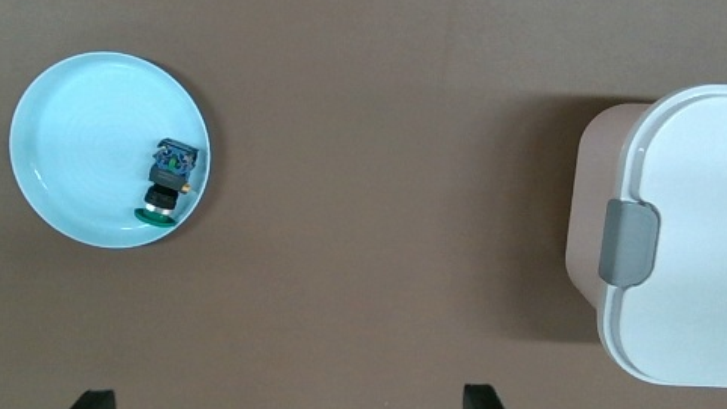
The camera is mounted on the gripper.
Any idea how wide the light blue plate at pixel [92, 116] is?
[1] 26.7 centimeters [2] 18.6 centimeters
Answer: 2
